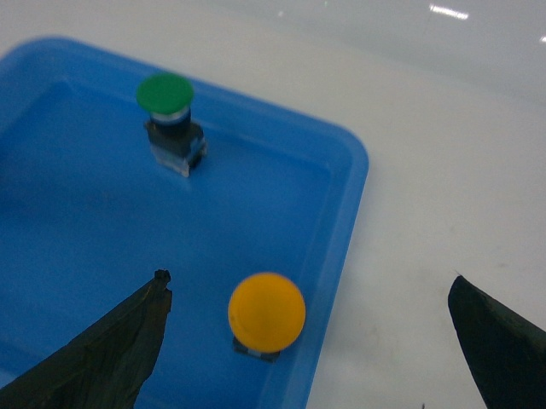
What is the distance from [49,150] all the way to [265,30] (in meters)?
0.27

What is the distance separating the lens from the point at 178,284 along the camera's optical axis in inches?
9.56

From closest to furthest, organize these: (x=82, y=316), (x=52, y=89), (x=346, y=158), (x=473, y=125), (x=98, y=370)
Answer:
1. (x=98, y=370)
2. (x=82, y=316)
3. (x=346, y=158)
4. (x=52, y=89)
5. (x=473, y=125)

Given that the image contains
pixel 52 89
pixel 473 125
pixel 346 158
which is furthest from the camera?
pixel 473 125

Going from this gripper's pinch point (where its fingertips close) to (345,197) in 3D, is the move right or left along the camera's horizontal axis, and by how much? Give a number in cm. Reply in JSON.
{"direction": "right", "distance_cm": 4.2}

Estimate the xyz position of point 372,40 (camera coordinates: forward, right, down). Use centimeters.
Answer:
(39.7, 10.9, -19.8)

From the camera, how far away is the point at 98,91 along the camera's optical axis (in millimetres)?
323

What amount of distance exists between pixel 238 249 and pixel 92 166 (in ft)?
0.47

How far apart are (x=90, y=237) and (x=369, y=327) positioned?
21.5cm

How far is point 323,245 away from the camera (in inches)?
9.75

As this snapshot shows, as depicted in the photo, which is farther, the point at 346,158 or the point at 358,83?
the point at 358,83

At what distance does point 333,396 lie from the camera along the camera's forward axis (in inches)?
8.70

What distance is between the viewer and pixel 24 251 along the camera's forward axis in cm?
24.4

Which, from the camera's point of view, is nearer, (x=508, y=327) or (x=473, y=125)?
(x=508, y=327)

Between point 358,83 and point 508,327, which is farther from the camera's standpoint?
point 358,83

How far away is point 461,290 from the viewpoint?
96mm

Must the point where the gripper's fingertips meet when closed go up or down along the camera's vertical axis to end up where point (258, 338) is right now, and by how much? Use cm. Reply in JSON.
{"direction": "down", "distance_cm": 3.9}

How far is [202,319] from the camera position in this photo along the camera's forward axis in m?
0.23

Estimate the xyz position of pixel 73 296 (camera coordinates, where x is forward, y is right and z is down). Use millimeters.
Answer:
(232, -140, 60)

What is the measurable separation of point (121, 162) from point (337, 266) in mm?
197

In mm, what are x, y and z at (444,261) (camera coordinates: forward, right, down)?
(275, 135, 42)

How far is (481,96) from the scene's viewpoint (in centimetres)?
38.1

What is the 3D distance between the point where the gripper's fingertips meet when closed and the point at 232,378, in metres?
0.15

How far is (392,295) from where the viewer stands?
0.26 metres

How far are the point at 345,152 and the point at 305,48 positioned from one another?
0.18 meters

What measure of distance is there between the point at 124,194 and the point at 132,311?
0.21 meters

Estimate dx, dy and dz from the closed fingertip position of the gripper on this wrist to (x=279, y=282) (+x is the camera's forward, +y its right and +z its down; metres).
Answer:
(0.075, -0.009, 0.015)
